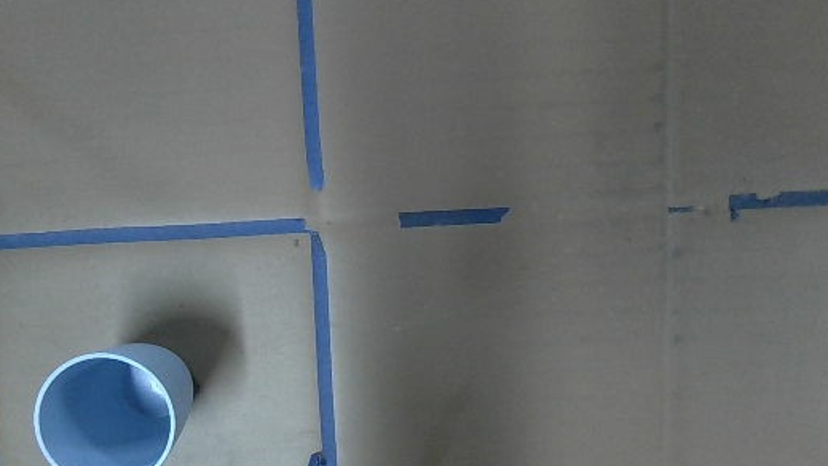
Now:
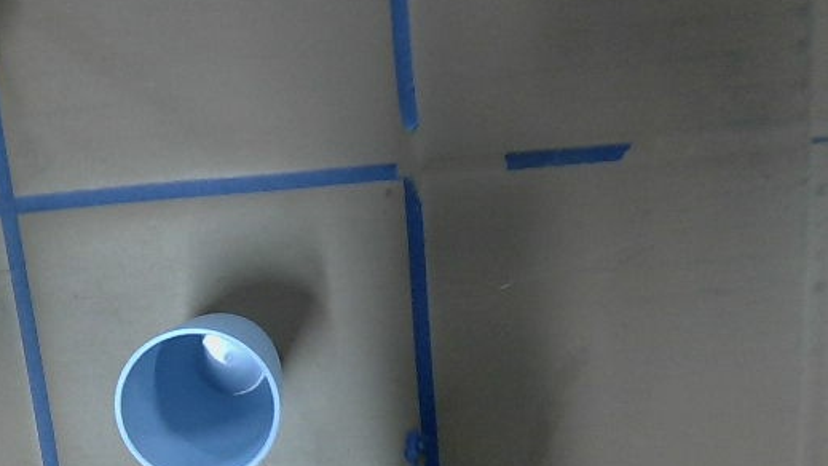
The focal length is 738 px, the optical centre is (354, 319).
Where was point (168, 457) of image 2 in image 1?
[82, 465]
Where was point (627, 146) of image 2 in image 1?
[506, 209]
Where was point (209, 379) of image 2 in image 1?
[131, 400]
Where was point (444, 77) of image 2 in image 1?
[346, 146]
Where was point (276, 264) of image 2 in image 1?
[198, 302]
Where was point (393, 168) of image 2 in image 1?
[301, 222]
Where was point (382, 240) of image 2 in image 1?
[290, 284]
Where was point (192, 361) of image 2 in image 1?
[120, 385]
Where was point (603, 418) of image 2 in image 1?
[486, 450]
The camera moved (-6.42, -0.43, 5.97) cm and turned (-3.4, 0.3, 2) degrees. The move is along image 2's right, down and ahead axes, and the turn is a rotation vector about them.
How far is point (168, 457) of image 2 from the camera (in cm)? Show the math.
In image 1: (82, 465)
Lens distortion: small
With the camera's turn undone = (82, 465) rotated by (3.4, -0.3, -2) degrees = (85, 430)
Disparity in x = 85 - 168 = -83 px
Pixels from centre = 85 - 354 = -269 px
Depth = (focal length × move right - pixels from centre × move ahead) / disparity = (738 × (-6.42) - (-269) × 5.97) / (-83) = (-4737.96 - (-1605.93)) / (-83) = -3132.03 / (-83) = 37.7 cm
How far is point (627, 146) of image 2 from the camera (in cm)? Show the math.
In image 1: (506, 209)
Lens distortion: small
With the camera's turn undone = (506, 209) rotated by (3.4, -0.3, -2) degrees = (499, 159)
Disparity in x = 499 - 627 = -128 px
Pixels from centre = 499 - 354 = 145 px
Depth = (focal length × move right - pixels from centre × move ahead) / disparity = (738 × (-6.42) - 145 × 5.97) / (-128) = (-4737.96 - 865.65) / (-128) = -5603.61 / (-128) = 43.8 cm
